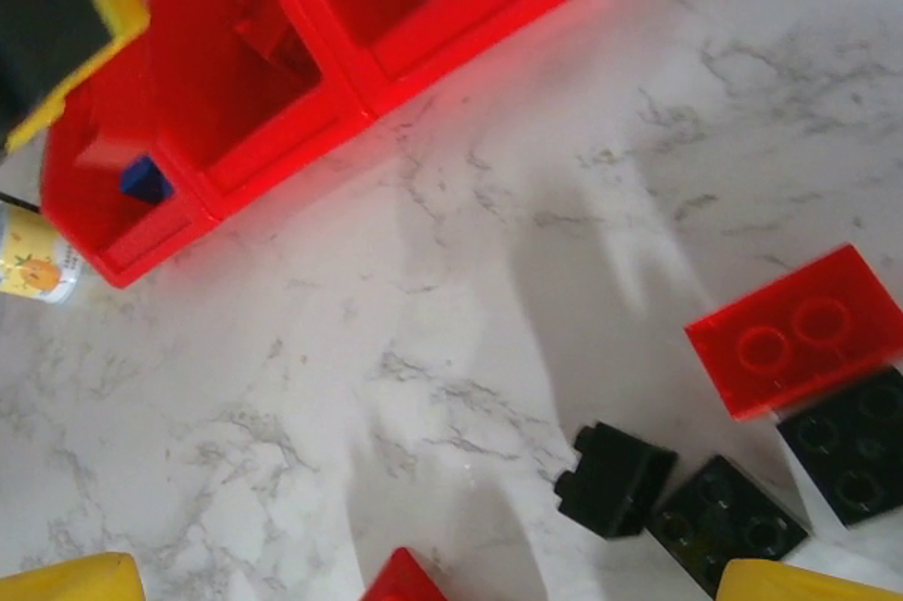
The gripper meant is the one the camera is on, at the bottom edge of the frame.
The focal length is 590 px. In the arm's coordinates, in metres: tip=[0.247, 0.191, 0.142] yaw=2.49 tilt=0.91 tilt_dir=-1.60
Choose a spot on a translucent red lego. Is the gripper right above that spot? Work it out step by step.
Translucent red lego: at (821, 328)
Spot straight below the gripper: (665, 554)
Error right in the picture ≈ 0.054 m
Error up in the picture ≈ 0.061 m
Picture right, in the arm's axes = (cos(yaw), sin(yaw)) = (cos(2.49), sin(2.49)) = (-0.795, 0.606)
Picture up, in the arm's axes = (-sin(yaw), cos(yaw)) = (-0.606, -0.795)
Move = error right · picture right + error up · picture up = 0.054 · (-0.795, 0.606) + 0.061 · (-0.606, -0.795) = (-0.080, -0.016) m
Target = tip + move = (0.247, 0.191) + (-0.080, -0.016) = (0.167, 0.175) m
Length of the move = √((-0.080)² + (-0.016)²) = 0.082 m
Lined up (within 0.02 m)? 0.082 ≥ 0.02, so no
